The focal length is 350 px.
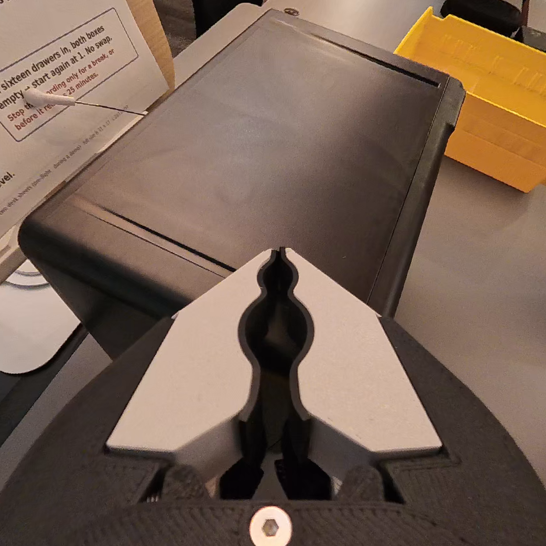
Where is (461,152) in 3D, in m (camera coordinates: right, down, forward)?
(0.293, -0.186, 0.545)

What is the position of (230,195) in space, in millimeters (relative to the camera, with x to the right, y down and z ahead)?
(-20, -37, 173)

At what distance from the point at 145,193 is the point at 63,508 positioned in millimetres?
136

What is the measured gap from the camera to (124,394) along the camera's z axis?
75 millimetres

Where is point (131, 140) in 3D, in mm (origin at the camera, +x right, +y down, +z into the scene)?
(-72, -68, 185)

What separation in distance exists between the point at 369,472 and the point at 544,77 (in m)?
0.77

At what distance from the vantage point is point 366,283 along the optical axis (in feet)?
0.51

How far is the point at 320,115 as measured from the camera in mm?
216

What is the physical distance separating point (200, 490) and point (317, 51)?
0.28m

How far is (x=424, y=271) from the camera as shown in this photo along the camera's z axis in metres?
0.44

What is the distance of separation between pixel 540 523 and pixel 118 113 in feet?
1.08

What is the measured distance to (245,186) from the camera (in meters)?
0.18

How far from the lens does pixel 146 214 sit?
0.528 feet

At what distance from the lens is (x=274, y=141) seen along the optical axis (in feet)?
0.65

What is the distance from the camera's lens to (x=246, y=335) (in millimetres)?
96

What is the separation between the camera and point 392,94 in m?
0.24
